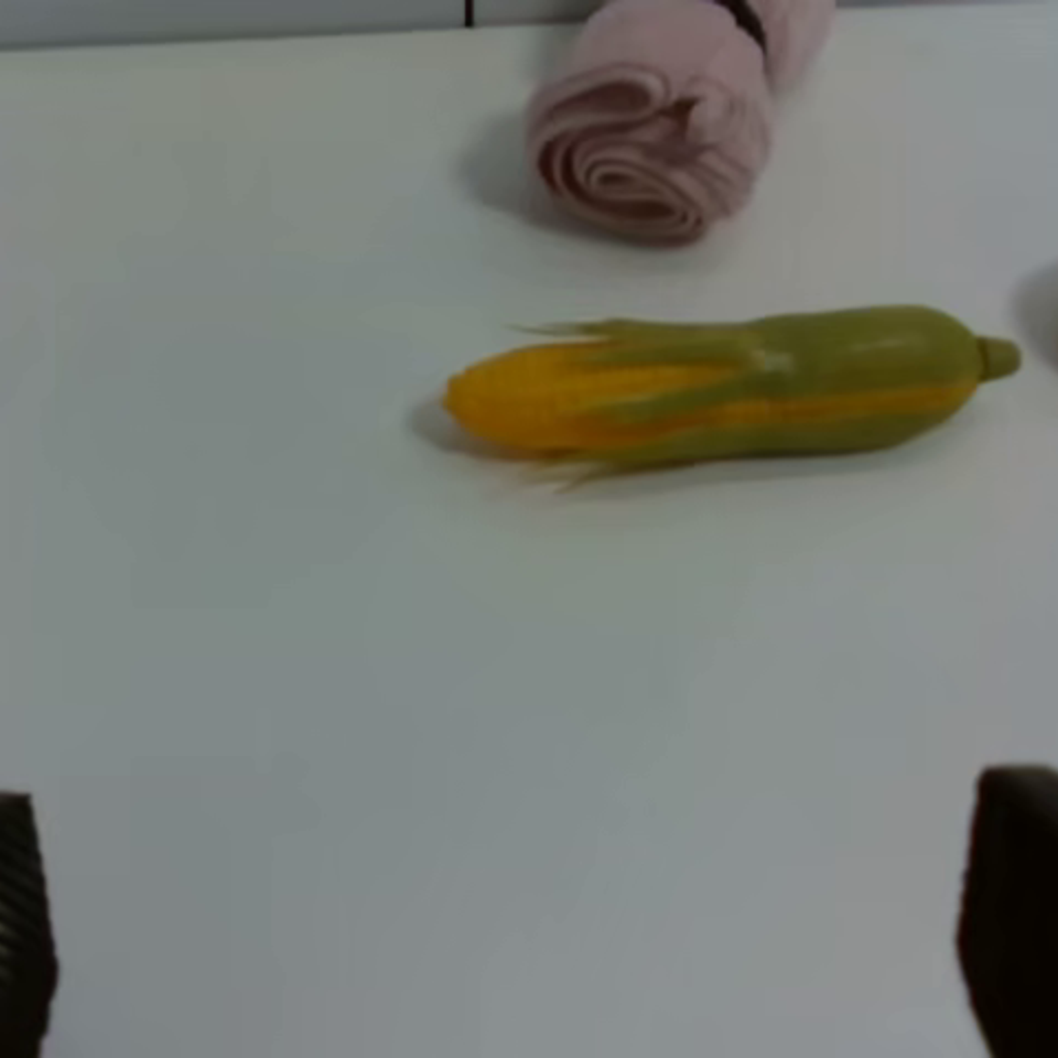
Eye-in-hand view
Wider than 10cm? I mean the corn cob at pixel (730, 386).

No.

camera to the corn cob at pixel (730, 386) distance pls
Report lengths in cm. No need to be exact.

Approximately 44cm.

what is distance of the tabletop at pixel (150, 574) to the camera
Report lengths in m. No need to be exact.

Approximately 0.43m.

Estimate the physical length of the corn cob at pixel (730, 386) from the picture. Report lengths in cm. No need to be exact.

Approximately 20cm.

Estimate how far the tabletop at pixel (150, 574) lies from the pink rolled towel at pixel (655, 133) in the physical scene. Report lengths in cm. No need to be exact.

Approximately 24cm.

